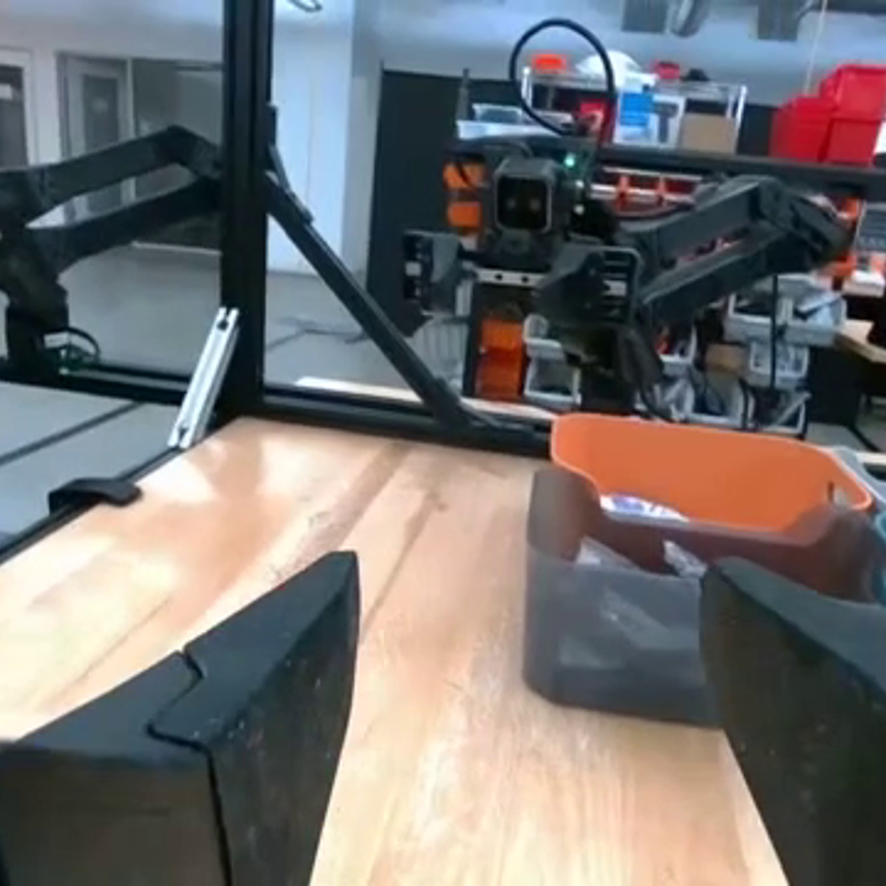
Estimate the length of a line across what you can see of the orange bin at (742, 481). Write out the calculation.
Real size ≈ 22.1 cm
Edges: (552, 457), (869, 496)
Size in pixels = √((869 − 552)² + (496 − 457)²) = 319 px
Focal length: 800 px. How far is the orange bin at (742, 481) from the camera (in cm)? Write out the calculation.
Distance = focal length × real size ÷ size in pixels = 800 × 22.1 ÷ 319 = 55.4 cm
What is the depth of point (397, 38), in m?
3.87
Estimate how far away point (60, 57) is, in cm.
387.0
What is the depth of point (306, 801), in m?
0.08
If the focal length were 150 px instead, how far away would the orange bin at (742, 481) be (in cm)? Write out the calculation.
Distance = focal length × real size ÷ size in pixels = 150 × 22.1 ÷ 319 = 10.4 cm
